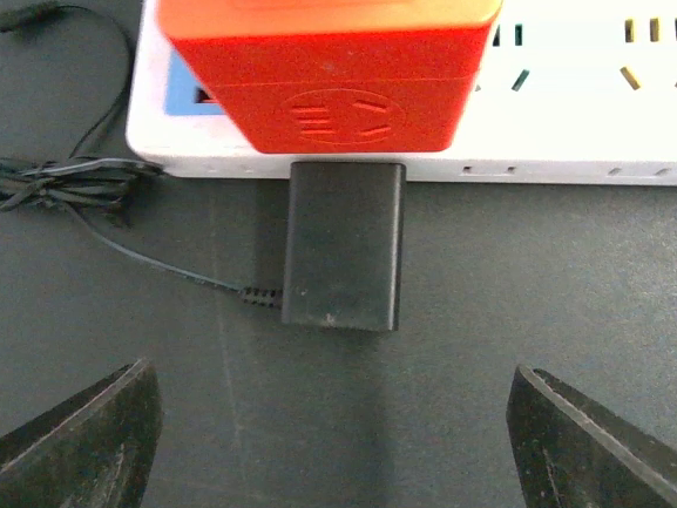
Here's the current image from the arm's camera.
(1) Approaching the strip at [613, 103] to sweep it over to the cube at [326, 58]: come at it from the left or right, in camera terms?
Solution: right
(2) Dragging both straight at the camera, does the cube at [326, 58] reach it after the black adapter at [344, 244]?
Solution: no
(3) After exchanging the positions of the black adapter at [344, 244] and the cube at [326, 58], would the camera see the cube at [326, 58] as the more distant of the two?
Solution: yes
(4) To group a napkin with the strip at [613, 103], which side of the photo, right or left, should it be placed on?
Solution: right
